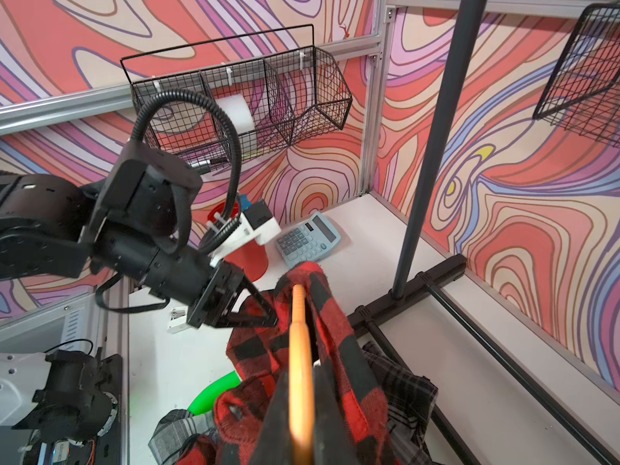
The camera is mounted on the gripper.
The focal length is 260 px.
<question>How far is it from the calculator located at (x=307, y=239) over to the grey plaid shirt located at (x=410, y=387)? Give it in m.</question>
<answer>0.590 meters</answer>
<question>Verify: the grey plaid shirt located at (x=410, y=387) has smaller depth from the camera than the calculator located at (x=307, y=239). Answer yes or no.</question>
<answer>yes</answer>
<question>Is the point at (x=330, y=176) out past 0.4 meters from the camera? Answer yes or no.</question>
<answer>yes</answer>
